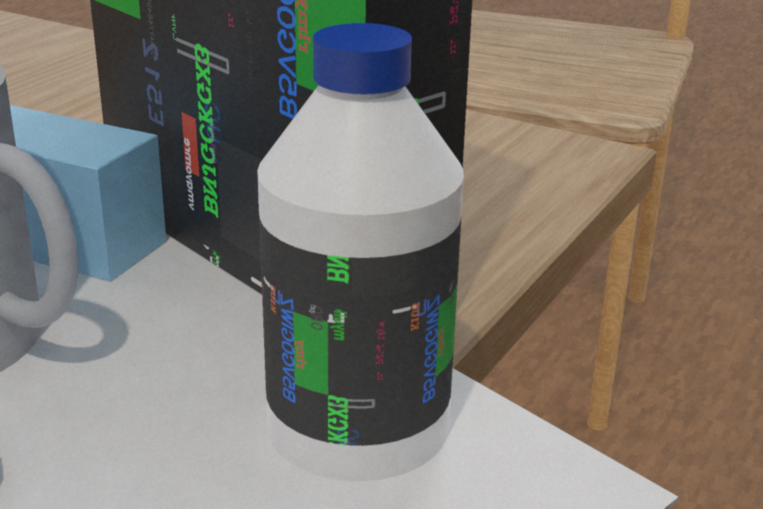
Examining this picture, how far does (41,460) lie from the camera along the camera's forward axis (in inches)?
14.77

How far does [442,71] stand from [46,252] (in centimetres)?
20.7

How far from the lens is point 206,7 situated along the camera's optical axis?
44.1 cm

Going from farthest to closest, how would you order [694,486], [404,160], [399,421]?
[694,486] > [399,421] > [404,160]

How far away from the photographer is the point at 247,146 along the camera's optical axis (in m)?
0.449

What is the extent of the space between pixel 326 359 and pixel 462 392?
0.086 meters

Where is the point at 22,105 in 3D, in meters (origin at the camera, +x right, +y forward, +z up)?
(-0.226, 0.686, 0.094)

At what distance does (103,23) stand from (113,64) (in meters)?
0.019

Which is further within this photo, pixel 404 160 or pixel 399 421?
pixel 399 421

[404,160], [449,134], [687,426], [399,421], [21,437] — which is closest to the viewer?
[404,160]

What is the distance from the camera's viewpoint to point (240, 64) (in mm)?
435

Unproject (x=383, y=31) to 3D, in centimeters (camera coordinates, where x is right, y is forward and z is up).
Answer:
(0.1, 33.6, 6.9)

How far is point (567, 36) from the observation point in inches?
64.08

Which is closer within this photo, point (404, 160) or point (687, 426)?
point (404, 160)

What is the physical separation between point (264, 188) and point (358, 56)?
0.052 m

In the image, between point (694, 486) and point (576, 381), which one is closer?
point (694, 486)

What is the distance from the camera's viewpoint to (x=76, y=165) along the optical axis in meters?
0.464

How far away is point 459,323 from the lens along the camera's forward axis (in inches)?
18.27

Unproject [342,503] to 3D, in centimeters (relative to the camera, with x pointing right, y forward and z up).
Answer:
(-1.3, 35.9, -8.2)

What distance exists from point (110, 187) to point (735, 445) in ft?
4.056

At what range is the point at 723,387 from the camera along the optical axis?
1630mm

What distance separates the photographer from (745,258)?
1.997 m
